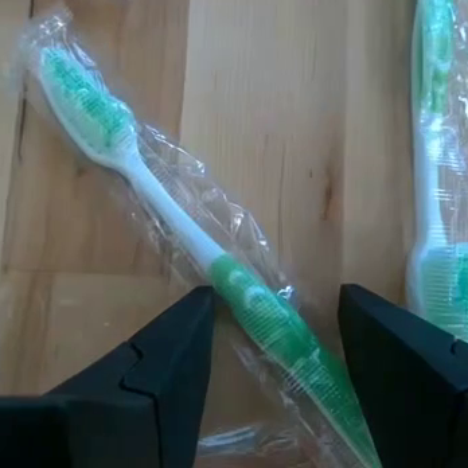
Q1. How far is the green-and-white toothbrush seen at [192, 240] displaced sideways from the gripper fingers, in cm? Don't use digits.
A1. Two centimetres to the left.

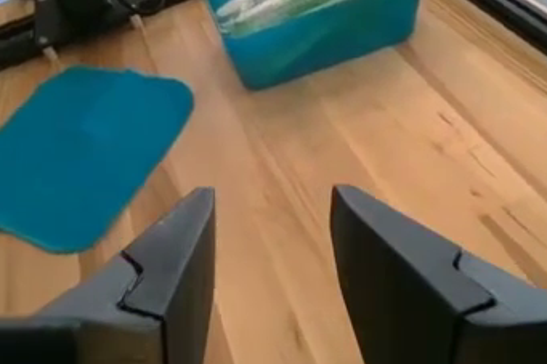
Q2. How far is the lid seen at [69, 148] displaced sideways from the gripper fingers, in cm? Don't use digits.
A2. Sixteen centimetres to the left.

